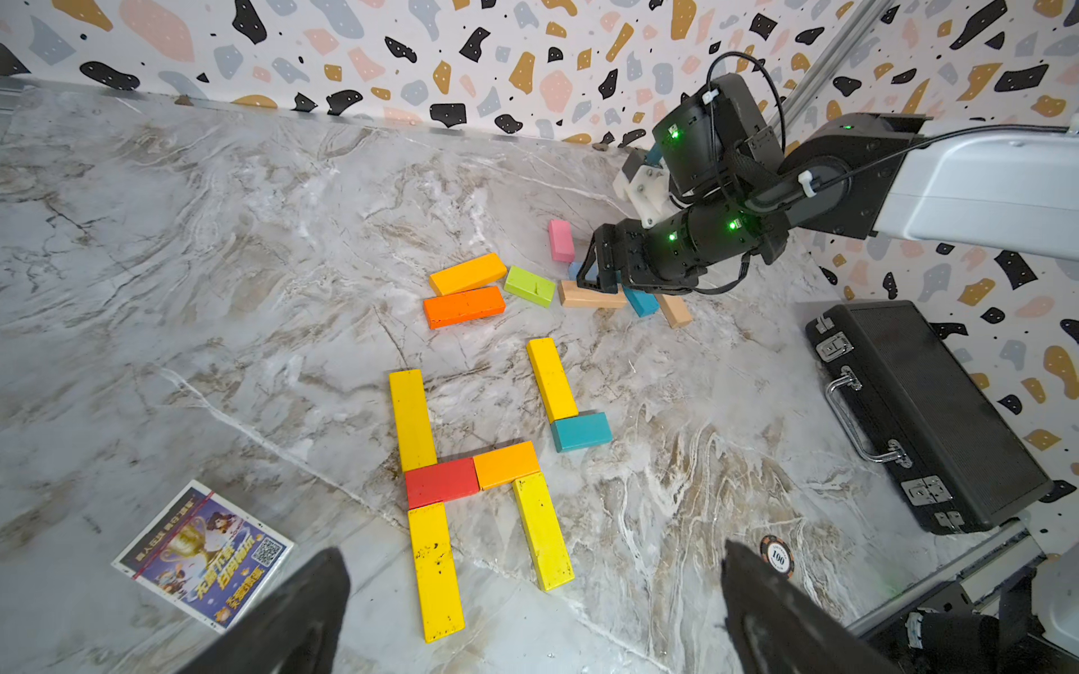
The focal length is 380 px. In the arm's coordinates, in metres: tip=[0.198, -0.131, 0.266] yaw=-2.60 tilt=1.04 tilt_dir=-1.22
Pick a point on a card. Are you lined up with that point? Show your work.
Card: pixel (202, 555)
Spot straight below the gripper: (438, 586)
Gap right in the picture ≈ -0.164 m
Gap up in the picture ≈ 0.018 m
Picture right, in the arm's axes = (cos(yaw), sin(yaw)) = (cos(-2.60), sin(-2.60)) = (-0.857, -0.516)
Picture up, in the arm's axes = (-sin(yaw), cos(yaw)) = (0.516, -0.857)
Move = gap right × picture right + gap up × picture up = -0.164 × (-0.857, -0.516) + 0.018 × (0.516, -0.857) = (0.150, 0.069) m
Target = tip + move = (0.198, -0.131) + (0.150, 0.069) = (0.348, -0.062) m
Distance to move = √(0.150² + 0.069²) = 0.165 m
Lined up (within 0.02 m)? 0.165 ≥ 0.02, so no
